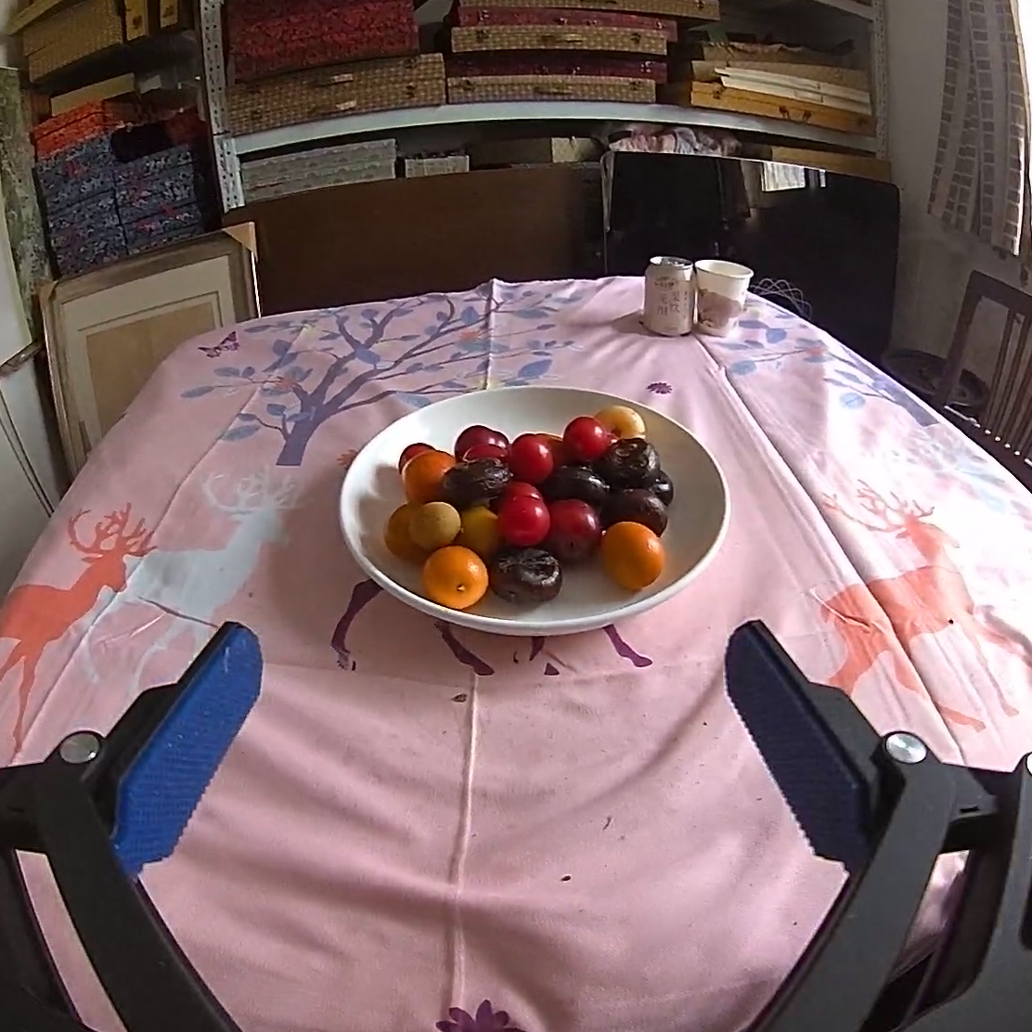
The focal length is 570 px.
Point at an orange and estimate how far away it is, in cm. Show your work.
Location: (456, 577)
Opposite edges: (422, 577), (487, 577)
Size in the image = 487 - 422 = 65 px
True size ≈ 3.5 cm
Distance = focal length × true size / size in the image = 570 × 3.5 / 65 = 30.7 cm
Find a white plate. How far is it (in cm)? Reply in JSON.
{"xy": [534, 409], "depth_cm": 47.7}
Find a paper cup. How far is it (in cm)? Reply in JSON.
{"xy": [724, 284], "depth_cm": 62.8}
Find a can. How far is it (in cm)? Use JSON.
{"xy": [667, 276], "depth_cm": 63.9}
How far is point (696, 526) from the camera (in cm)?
35.0
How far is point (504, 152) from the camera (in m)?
1.352
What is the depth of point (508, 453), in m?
0.364
